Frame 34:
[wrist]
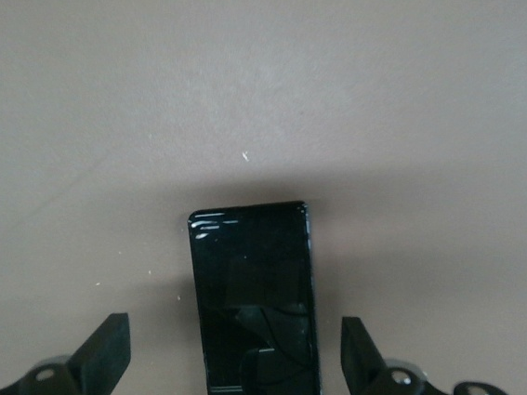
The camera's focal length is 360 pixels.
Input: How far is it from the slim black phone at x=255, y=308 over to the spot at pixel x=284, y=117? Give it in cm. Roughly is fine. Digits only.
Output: 12
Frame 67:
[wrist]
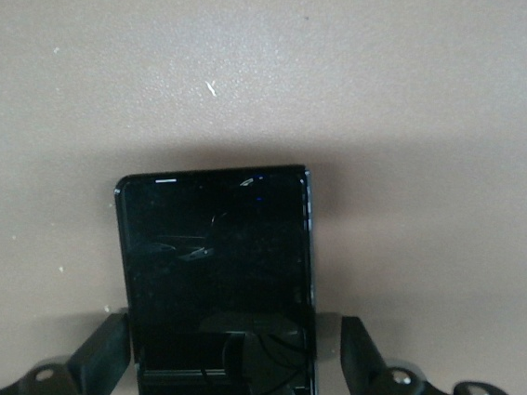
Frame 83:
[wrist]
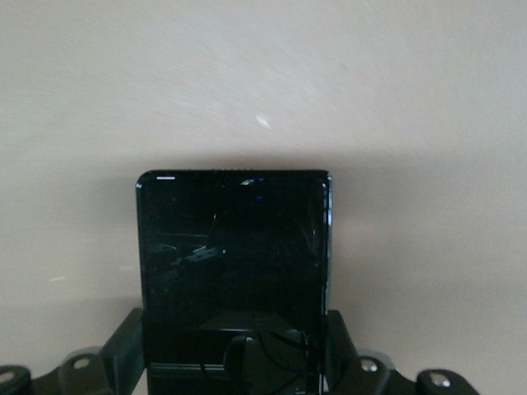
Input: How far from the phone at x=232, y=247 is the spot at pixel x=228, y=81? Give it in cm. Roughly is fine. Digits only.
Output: 7
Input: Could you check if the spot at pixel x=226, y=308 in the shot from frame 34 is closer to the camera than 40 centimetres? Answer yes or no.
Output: Yes.
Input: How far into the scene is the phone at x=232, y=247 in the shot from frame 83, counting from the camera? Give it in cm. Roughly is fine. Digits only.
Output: 13
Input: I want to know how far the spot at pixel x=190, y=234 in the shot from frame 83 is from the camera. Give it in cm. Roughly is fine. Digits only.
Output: 13
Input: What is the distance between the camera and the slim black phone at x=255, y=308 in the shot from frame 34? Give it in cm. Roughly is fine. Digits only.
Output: 22
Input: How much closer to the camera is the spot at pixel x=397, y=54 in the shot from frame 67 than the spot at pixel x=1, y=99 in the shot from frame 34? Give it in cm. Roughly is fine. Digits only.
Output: 8
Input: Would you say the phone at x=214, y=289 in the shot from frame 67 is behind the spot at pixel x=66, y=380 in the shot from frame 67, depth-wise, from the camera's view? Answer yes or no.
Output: Yes.
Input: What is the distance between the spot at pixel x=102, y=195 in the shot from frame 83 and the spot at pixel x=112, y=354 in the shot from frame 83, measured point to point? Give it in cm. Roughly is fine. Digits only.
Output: 7
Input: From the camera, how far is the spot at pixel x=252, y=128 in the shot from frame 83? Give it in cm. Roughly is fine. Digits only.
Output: 16
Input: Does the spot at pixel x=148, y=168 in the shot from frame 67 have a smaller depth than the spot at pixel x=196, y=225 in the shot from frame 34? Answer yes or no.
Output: Yes.
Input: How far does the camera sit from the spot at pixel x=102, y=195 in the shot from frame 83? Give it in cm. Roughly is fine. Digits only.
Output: 16
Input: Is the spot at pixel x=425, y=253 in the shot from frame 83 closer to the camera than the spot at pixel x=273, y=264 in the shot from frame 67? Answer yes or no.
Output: No.
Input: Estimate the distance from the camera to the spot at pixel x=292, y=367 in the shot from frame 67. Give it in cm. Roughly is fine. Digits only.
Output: 14
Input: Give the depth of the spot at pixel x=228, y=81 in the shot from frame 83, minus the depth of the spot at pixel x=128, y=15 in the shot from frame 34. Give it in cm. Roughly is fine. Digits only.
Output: -5
